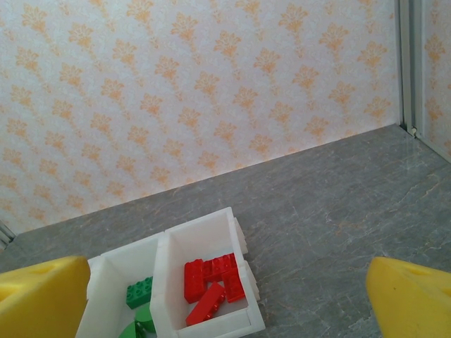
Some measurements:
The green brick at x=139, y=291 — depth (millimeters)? The camera is separated from the green brick at x=139, y=291 by 441 millimeters.
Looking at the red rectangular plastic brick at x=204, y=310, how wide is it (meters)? A grasp on the red rectangular plastic brick at x=204, y=310 requires a jaw opening of about 0.026 meters.
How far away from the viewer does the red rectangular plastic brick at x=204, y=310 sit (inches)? The estimated depth of the red rectangular plastic brick at x=204, y=310 from the camera is 14.5 inches.
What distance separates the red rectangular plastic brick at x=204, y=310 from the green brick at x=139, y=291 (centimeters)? The real-world distance between the red rectangular plastic brick at x=204, y=310 and the green brick at x=139, y=291 is approximately 13.3 centimeters.
